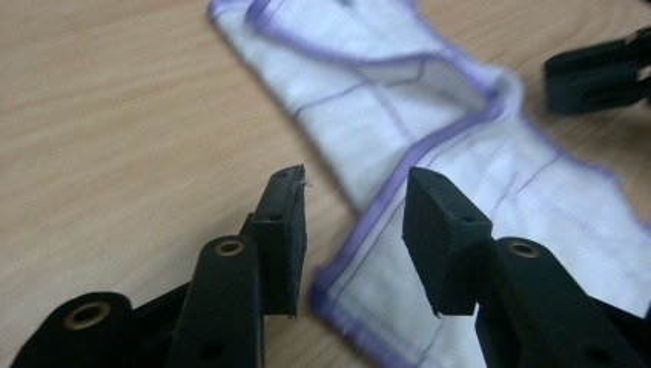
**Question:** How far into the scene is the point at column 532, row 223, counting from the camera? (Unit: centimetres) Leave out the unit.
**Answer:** 16.5

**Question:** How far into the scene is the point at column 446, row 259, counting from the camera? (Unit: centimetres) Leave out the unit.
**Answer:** 7.6

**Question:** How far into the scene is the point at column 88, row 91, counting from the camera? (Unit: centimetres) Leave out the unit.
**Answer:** 16.0

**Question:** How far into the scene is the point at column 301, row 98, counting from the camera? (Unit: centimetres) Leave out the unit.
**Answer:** 16.8

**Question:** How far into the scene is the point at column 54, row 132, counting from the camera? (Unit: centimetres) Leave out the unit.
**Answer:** 14.6

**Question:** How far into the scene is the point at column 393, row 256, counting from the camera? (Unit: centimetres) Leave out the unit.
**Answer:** 14.3

